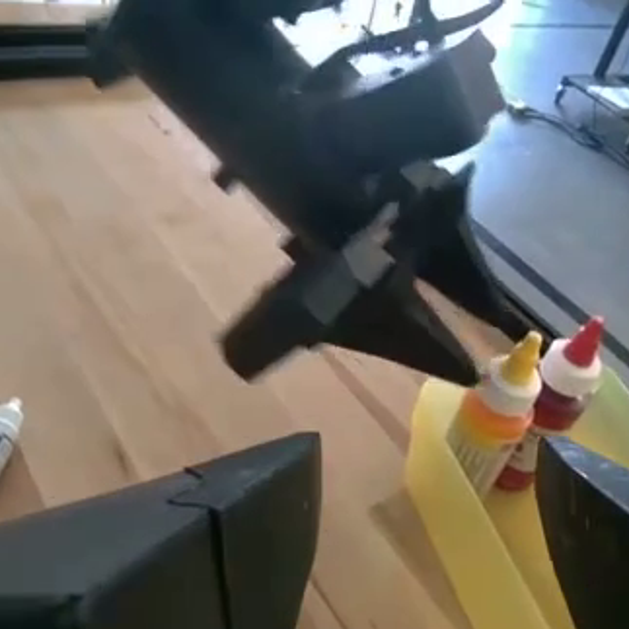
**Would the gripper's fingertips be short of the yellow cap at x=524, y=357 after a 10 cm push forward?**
Yes

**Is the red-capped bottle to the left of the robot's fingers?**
No

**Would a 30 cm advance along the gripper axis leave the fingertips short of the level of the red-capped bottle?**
No

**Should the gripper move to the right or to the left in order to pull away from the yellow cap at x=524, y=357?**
Left

